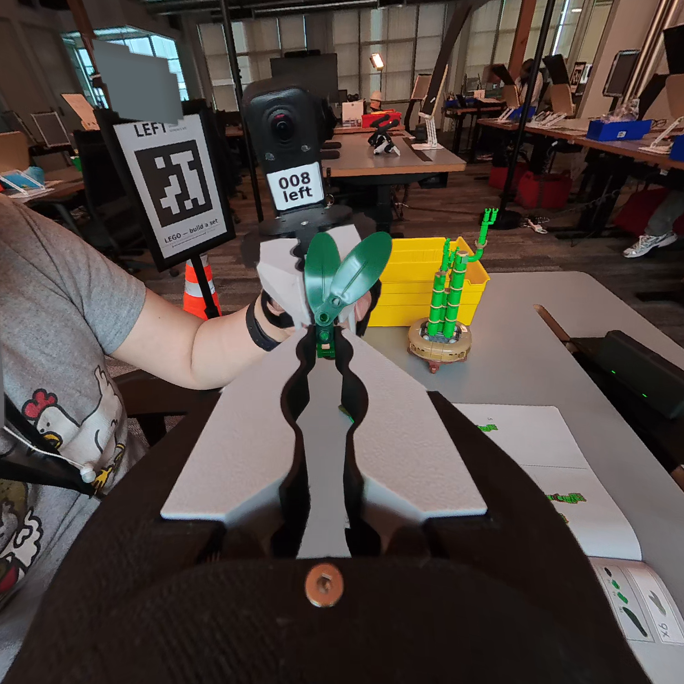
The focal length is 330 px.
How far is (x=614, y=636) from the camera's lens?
48 mm

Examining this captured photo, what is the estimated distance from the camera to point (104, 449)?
38.1 cm

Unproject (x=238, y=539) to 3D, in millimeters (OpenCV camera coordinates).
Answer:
(-19, 36, 57)

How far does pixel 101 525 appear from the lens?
59mm

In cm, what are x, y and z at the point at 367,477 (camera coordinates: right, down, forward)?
(0.6, 2.9, 7.0)

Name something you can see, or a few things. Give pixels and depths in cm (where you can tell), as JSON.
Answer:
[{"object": "yellow bin", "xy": [413, 261], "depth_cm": 77.0}, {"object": "tabletop", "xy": [553, 346], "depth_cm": 58.1}, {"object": "green leaf sprig", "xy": [339, 278], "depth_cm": 13.3}, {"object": "half-built bamboo model", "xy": [445, 304], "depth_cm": 50.5}, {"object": "instruction booklet", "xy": [540, 473]}]

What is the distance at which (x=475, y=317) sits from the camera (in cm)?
66.7

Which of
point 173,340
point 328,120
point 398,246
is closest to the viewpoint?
point 173,340

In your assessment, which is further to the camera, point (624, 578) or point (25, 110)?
point (25, 110)

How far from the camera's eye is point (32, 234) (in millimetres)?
337

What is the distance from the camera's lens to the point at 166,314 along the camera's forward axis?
43.4 centimetres

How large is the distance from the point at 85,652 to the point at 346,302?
4.54 inches

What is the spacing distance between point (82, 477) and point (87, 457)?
0.026 metres

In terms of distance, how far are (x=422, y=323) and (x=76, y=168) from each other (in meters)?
3.564

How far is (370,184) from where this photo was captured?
1701 millimetres

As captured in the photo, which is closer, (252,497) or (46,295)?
(252,497)

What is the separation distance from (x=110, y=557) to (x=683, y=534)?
490mm

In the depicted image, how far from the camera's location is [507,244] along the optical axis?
2.866 metres
